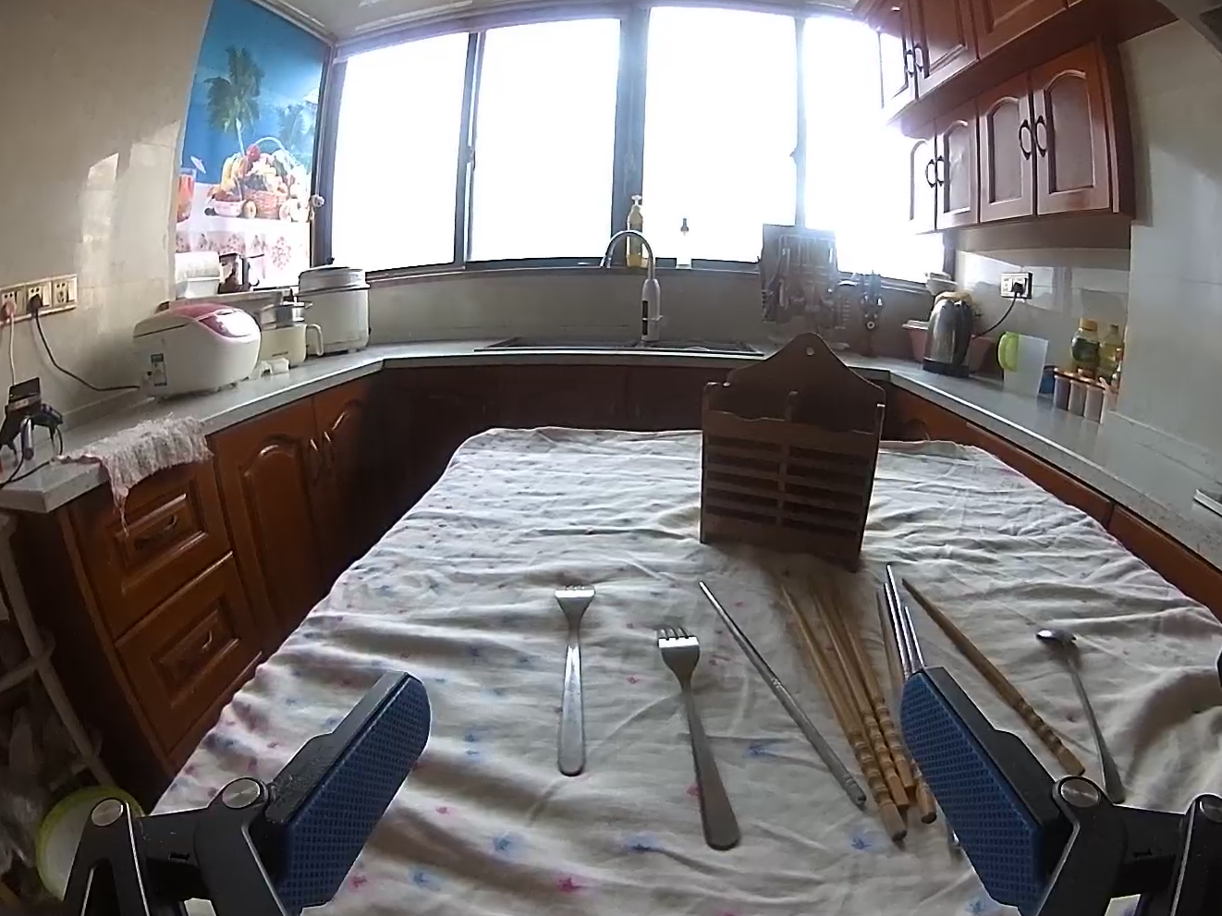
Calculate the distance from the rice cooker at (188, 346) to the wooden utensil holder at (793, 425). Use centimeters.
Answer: 131.5 cm
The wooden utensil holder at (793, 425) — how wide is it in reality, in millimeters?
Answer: 145 mm wide.
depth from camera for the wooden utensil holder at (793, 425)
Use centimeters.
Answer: Maybe 44.2 cm.
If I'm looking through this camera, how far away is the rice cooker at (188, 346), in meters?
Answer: 0.929 m.
